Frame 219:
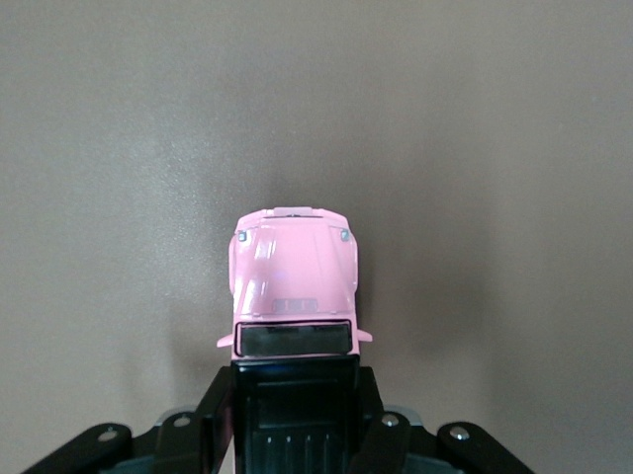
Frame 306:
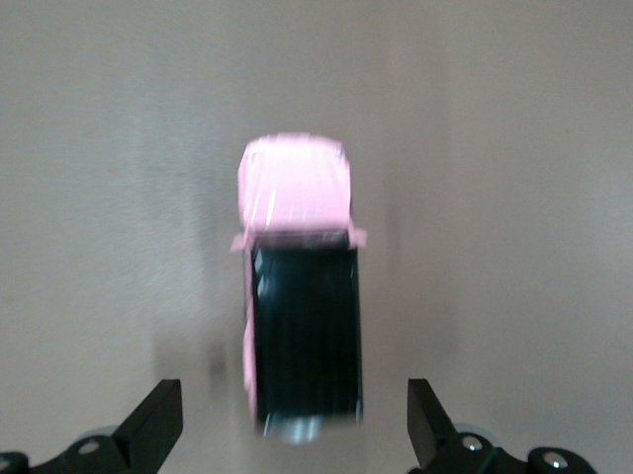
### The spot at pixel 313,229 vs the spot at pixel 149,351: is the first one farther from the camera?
no

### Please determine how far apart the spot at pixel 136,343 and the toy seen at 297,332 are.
9.7 centimetres

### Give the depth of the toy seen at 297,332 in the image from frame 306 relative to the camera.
13.5 centimetres

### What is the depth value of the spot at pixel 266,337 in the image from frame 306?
13.3 centimetres

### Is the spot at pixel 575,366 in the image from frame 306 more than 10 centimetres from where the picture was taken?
yes

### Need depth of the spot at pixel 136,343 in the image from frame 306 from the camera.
18.6 centimetres

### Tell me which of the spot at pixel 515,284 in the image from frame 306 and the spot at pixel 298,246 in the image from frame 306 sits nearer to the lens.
the spot at pixel 298,246 in the image from frame 306

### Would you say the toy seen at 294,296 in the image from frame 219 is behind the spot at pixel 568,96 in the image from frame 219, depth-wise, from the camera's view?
no

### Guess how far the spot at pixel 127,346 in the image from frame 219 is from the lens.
17.2 centimetres

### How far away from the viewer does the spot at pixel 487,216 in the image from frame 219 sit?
18.4 centimetres

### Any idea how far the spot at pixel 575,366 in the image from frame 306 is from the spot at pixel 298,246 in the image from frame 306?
18.9 centimetres

